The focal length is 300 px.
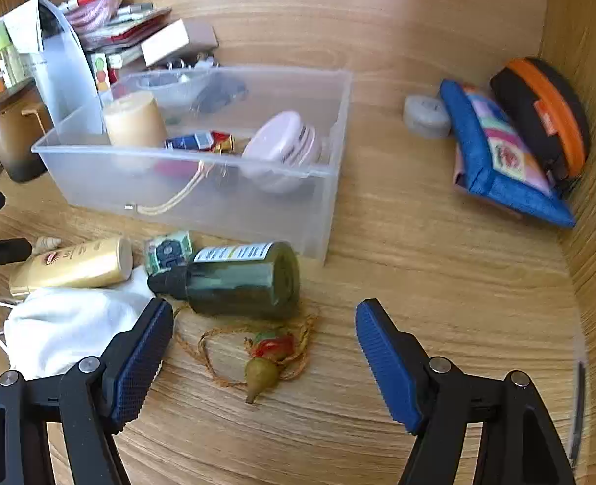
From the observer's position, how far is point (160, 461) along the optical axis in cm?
11.5

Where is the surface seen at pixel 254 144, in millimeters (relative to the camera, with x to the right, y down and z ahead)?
(-33, -76, 224)

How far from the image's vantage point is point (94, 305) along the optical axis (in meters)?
0.127

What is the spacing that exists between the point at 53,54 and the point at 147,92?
0.656ft

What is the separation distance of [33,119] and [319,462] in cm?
41.2

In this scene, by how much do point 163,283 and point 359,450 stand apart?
0.490 ft

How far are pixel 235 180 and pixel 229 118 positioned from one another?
174 millimetres

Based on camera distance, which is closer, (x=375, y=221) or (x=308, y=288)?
(x=308, y=288)

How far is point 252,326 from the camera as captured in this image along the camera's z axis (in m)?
0.173

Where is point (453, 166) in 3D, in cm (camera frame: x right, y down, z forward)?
(16.8, -7.8, 28.6)

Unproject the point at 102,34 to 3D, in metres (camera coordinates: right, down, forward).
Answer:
(-0.220, -0.242, 0.233)

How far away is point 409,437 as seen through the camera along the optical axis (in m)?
0.131

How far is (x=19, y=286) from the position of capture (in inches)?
5.74

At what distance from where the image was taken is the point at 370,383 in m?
0.152

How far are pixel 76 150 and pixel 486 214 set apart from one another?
347 millimetres

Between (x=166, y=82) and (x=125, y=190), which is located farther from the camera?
(x=166, y=82)

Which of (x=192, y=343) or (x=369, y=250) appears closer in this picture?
(x=192, y=343)

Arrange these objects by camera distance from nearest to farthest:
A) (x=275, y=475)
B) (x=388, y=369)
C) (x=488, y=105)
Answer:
(x=388, y=369) < (x=275, y=475) < (x=488, y=105)

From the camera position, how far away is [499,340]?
0.165 meters

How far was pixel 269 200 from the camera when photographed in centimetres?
17.0

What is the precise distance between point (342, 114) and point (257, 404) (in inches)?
7.13

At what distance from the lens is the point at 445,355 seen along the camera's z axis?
0.529ft

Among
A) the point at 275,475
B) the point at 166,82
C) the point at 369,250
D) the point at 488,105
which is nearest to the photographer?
the point at 275,475
